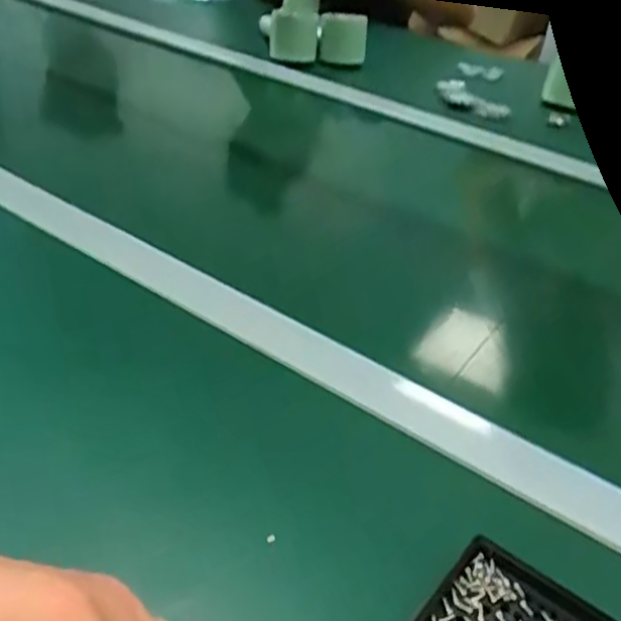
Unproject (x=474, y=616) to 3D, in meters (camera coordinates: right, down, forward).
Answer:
(0.069, 0.130, 0.290)

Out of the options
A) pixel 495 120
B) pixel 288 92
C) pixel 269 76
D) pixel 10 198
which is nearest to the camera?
pixel 10 198

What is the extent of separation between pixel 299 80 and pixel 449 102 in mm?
253

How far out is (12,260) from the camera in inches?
21.23

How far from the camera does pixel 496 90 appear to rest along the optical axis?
0.997 metres

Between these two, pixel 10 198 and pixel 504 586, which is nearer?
pixel 504 586

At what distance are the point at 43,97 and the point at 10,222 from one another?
1071mm

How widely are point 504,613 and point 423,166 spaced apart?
4.947ft

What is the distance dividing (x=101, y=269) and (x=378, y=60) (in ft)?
2.091

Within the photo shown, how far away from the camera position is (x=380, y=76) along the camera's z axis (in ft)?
3.391

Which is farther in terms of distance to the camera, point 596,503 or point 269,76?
point 269,76

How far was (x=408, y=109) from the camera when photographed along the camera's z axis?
1.160 meters

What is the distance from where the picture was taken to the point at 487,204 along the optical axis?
156.0 cm

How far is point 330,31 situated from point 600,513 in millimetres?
751

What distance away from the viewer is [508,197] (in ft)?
4.959

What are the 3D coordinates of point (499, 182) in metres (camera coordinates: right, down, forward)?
(0.411, -0.277, 1.486)

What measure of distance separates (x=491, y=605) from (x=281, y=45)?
2.648 feet

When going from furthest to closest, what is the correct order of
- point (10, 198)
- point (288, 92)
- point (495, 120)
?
point (288, 92) > point (495, 120) > point (10, 198)

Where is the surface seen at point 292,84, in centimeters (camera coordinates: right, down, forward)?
(-2.6, -33.8, 102.3)

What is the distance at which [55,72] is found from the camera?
129.6 centimetres

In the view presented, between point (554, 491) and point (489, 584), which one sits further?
point (554, 491)

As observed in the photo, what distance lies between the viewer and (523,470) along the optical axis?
16.07 inches

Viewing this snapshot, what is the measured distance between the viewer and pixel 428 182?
5.748 feet
